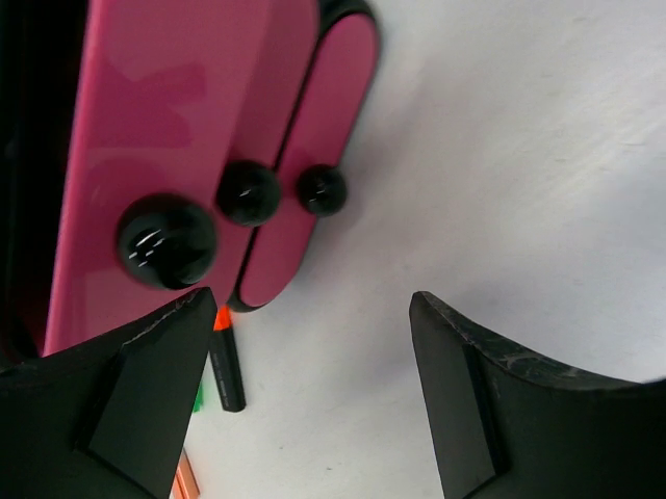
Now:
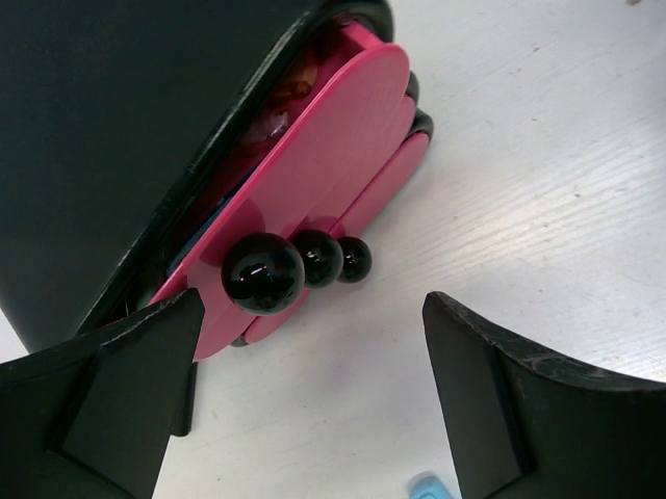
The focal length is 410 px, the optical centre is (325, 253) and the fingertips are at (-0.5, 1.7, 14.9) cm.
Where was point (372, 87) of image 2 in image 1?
out of view
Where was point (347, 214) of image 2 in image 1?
[290, 136]
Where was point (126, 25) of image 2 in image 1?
out of view
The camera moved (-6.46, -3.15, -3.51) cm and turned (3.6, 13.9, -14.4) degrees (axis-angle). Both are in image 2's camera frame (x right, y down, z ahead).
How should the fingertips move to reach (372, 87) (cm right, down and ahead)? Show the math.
Same point in image 1: out of view, so can't triangulate
Depth by eye ≈ 14.1 cm
Right of the camera = (x − centre x) × depth / focal length = (372 − 325) × 14.1 / 410 = 1.6 cm
Down from the camera = (y − centre y) × depth / focal length = (87 − 253) × 14.1 / 410 = -5.7 cm
Offset = (right, down, depth) − fingertips = (1.6, -5.7, 14.1) − (-0.5, 1.7, 14.9) = (2.1, -7.4, -0.8) cm
Between the fingers? no
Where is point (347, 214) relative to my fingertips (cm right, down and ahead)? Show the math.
Same point in image 1: (290, 136)
Lens distortion: small
Without the rotation = (290, 136) rotated by (-3.6, -13.9, 14.4) degrees = (217, 141)
Parallax in x = 217 − 347 = -130 px
Pixels from centre = 217 − 325 = -108 px
Depth = (focal length × move right − pixels from centre × move ahead) / parallax = (410 × (-6.46) − (-108) × (-3.51)) / (-130) = (-2648.6 − 379.08) / (-130) = -3027.68 / (-130) = 23.3 cm
Right of the camera = (x − centre x) × depth / focal length = (347 − 325) × 23.3 / 410 = 1.3 cm
Down from the camera = (y − centre y) × depth / focal length = (214 − 253) × 23.3 / 410 = -2.2 cm
Offset = (right, down, depth) − fingertips = (1.3, -2.2, 23.3) − (-0.5, 1.7, 14.9) = (1.8, -3.9, 8.4) cm
Between the fingers? no
